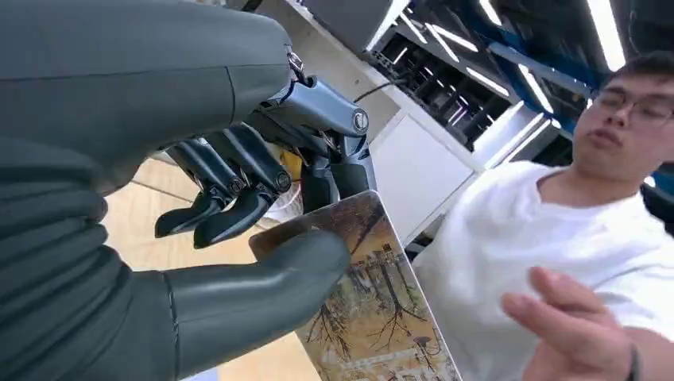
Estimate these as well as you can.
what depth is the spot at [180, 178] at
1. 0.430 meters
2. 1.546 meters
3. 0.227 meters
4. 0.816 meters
1
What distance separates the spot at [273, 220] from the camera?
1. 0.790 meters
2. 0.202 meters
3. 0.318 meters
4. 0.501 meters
4
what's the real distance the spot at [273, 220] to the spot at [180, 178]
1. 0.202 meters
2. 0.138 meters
2
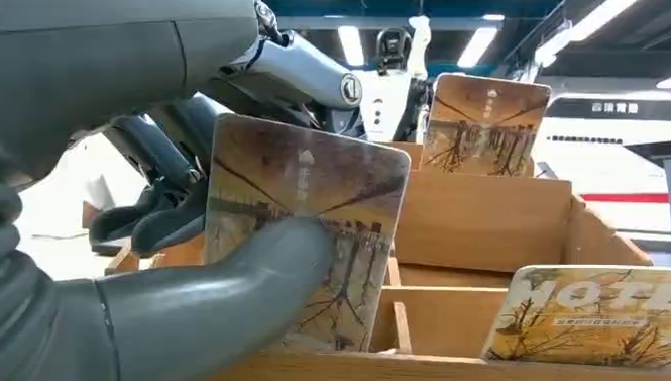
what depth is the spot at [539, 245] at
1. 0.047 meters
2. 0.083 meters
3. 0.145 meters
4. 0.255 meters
4
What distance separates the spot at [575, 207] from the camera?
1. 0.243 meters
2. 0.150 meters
1
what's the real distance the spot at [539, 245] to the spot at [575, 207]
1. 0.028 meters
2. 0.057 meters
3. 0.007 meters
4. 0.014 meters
1
